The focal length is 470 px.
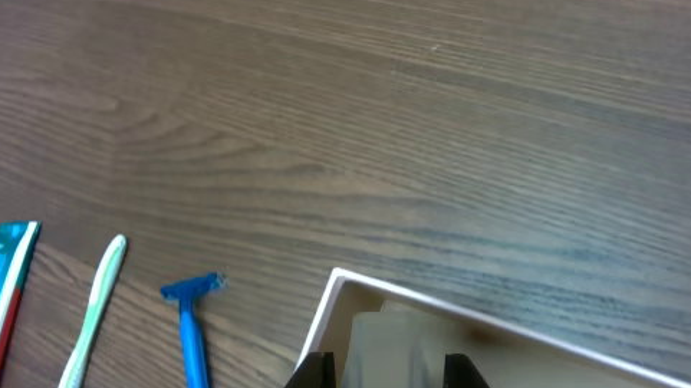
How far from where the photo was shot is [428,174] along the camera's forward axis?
302mm

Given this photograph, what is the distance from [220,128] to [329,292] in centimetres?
20.8

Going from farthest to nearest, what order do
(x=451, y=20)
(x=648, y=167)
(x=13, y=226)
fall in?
(x=13, y=226) > (x=451, y=20) > (x=648, y=167)

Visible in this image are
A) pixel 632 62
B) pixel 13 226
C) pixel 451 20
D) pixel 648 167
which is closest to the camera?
pixel 648 167

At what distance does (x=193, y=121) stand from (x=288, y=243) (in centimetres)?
12.7

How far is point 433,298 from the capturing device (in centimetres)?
27.5

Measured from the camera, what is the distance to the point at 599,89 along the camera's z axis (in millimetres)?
289

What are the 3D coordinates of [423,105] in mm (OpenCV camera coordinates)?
(54, -60, 319)

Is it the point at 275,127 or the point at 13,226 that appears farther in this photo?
the point at 13,226

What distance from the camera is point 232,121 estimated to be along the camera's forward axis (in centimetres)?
35.5

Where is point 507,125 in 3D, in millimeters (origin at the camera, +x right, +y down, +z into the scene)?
(106, -45, 298)

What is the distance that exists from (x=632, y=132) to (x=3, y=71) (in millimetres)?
504

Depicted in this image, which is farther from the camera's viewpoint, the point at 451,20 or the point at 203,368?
the point at 451,20

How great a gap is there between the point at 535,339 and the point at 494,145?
0.401 ft

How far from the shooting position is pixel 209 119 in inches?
14.19

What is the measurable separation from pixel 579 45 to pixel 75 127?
0.385 m

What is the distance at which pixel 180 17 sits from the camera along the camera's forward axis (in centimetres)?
40.1

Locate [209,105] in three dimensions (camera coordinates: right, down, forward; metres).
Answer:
(-0.102, -0.067, 0.365)

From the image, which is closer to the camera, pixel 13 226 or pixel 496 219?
pixel 496 219

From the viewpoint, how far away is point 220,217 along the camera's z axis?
0.332 m

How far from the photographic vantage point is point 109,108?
38.9 cm

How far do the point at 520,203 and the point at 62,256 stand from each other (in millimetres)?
326

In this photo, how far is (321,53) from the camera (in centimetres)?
35.3
